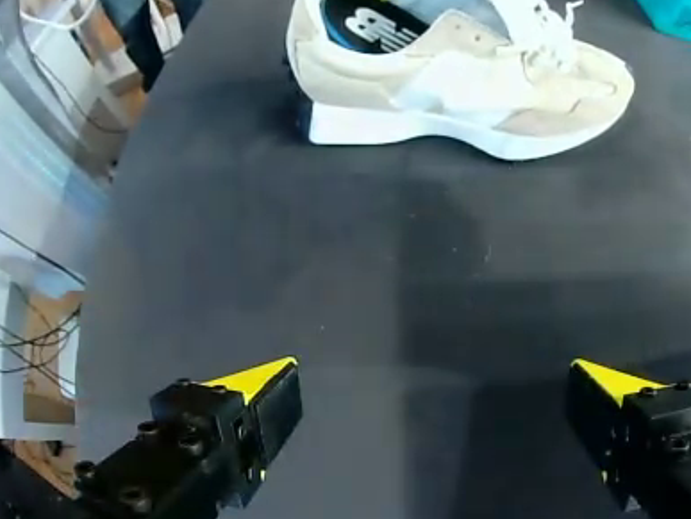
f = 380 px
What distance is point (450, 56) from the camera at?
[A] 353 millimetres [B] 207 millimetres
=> [B] 207 millimetres
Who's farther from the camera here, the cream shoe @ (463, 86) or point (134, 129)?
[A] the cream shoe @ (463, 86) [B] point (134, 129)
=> [B] point (134, 129)
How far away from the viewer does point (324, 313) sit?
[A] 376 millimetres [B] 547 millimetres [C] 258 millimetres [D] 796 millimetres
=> [C] 258 millimetres
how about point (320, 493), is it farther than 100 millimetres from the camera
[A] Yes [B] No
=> [A] Yes
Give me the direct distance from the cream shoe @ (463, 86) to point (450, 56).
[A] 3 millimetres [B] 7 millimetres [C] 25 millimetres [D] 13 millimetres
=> [C] 25 millimetres
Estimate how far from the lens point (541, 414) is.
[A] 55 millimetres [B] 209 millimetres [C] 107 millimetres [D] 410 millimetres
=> [B] 209 millimetres
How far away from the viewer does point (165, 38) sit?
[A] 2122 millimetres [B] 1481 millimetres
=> [B] 1481 millimetres
